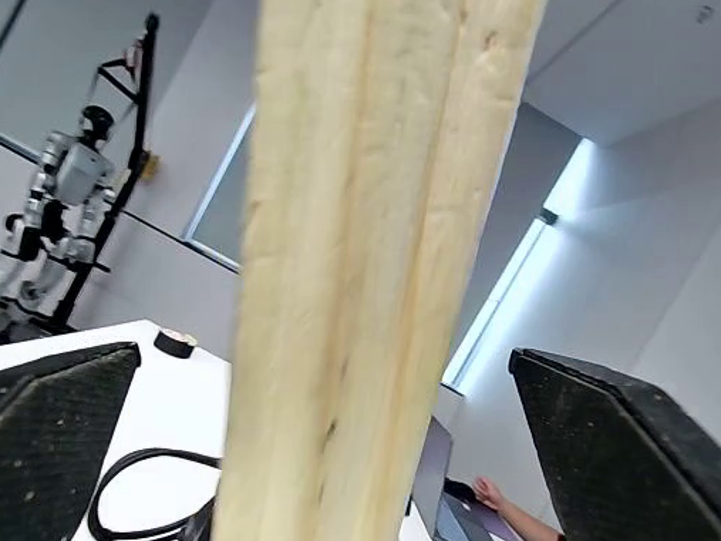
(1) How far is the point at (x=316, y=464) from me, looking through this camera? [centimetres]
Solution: 8.2 cm.
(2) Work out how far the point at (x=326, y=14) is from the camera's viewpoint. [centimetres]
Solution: 7.2 cm.
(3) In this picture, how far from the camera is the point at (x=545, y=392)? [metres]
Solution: 0.084 m.
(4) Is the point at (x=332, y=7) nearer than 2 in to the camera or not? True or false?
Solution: False.
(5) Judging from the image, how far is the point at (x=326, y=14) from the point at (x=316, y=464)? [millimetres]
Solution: 79 mm.
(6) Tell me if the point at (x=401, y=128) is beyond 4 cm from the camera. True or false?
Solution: True.
